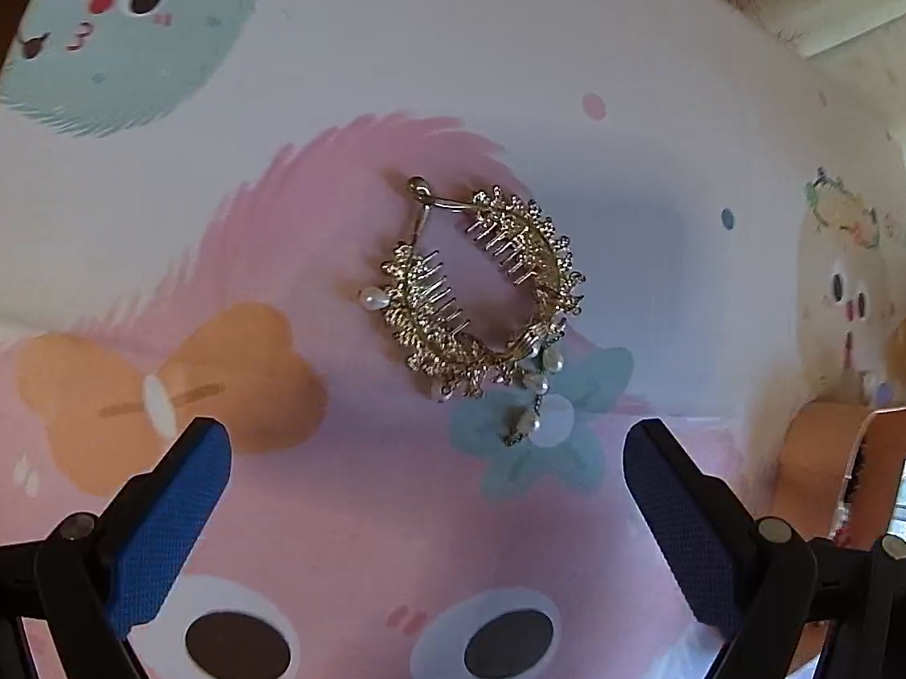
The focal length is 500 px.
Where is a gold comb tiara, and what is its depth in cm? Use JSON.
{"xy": [426, 320], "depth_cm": 16.4}
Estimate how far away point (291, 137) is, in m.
0.159
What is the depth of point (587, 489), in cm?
18.0
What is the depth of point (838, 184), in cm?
24.8
